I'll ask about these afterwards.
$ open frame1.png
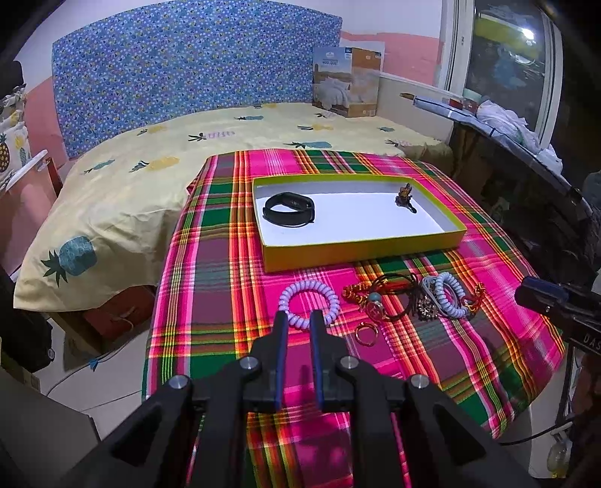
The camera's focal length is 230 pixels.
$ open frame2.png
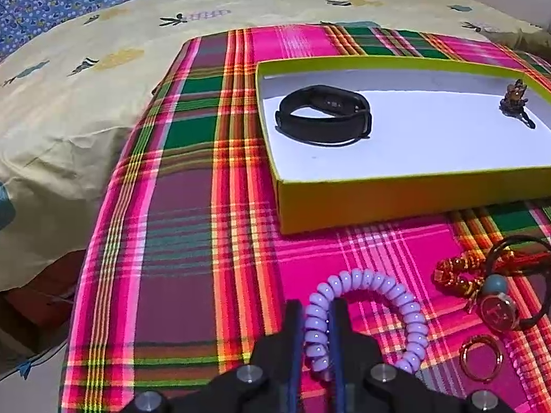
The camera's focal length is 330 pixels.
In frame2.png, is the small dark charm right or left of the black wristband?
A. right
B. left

A

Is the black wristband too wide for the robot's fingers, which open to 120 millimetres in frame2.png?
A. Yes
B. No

B

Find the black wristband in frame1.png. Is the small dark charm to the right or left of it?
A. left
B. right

B

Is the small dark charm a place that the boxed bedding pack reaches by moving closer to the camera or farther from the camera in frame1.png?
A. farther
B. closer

B

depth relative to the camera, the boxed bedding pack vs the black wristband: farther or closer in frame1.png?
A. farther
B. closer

A

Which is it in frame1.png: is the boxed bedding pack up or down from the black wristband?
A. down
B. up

B

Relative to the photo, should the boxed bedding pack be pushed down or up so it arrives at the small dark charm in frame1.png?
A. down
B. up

A

